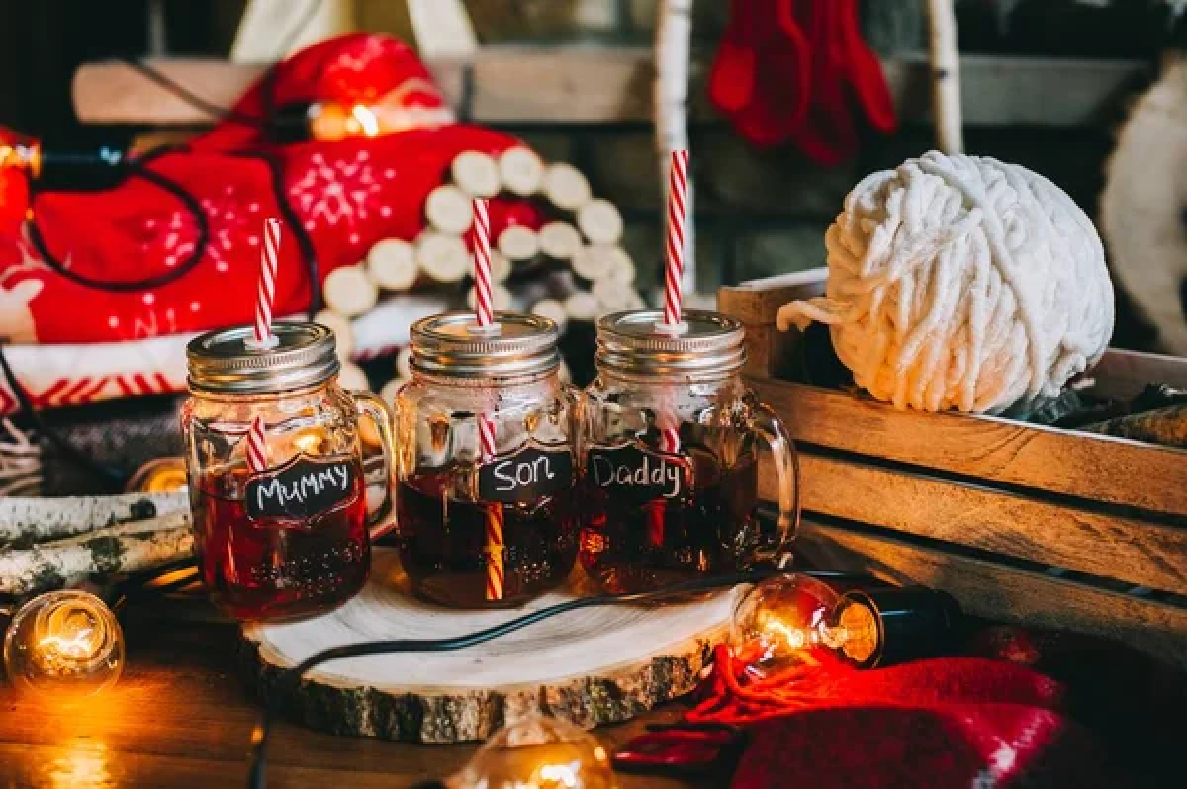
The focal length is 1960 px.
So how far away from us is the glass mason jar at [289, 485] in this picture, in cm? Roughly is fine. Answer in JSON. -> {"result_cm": 91}
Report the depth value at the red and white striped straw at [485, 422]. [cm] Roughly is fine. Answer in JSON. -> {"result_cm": 92}
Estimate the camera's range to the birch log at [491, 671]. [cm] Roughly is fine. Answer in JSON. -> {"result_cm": 89}
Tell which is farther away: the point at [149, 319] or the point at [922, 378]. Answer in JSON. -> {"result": "point at [149, 319]"}
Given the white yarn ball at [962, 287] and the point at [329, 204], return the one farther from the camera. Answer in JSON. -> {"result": "point at [329, 204]"}
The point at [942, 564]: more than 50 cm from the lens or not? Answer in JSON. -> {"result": true}
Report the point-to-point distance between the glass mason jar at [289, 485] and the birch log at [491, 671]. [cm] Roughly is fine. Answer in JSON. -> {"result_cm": 13}
